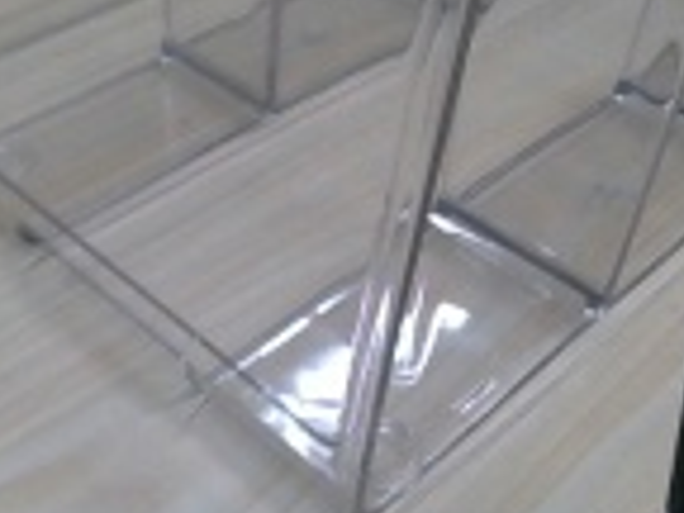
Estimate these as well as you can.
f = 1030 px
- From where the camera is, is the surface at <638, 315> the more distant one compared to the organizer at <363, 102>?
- no
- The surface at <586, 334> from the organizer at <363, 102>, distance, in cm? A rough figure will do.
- They're about 10 cm apart.
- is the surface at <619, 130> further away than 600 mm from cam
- no
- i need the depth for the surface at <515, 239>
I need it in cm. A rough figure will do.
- 25 cm or so.
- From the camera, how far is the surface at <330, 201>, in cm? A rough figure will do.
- I'd say 26 cm.
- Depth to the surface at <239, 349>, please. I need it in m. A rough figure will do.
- The depth is 0.22 m.
